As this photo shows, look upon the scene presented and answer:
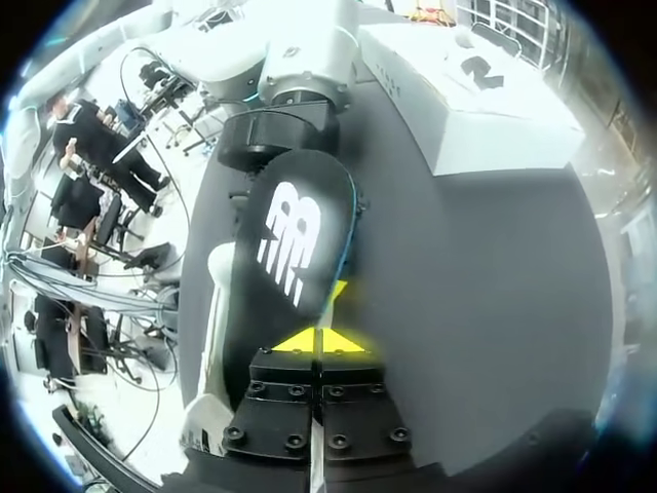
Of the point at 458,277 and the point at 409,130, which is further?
the point at 409,130

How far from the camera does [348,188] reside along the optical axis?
9.6 centimetres

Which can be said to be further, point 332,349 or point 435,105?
point 435,105

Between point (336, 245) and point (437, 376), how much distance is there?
173mm

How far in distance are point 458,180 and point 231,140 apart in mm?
245

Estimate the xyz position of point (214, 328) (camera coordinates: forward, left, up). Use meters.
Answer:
(0.148, 0.084, -0.062)

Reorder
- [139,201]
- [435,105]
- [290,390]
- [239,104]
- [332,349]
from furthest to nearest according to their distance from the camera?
[139,201]
[239,104]
[435,105]
[332,349]
[290,390]

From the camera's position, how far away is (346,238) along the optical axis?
9.9 centimetres

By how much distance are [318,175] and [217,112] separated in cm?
186.5

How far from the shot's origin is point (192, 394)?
0.702ft

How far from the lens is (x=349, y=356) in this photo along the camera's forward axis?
8.4 centimetres

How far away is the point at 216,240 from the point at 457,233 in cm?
30.5

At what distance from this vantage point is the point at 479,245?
187 millimetres

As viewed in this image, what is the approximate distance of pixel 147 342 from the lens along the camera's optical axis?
30.71 inches

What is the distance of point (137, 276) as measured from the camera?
0.942 m

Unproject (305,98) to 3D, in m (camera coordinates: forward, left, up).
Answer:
(0.153, 0.014, 0.128)

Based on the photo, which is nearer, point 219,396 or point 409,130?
point 219,396

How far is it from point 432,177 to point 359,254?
5.18 inches

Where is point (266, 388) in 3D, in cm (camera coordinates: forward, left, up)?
(6.9, 2.1, -5.4)

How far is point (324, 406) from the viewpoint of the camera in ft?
0.200

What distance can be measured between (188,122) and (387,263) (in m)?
2.077

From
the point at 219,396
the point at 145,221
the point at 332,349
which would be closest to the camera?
the point at 332,349

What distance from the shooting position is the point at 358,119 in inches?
11.31
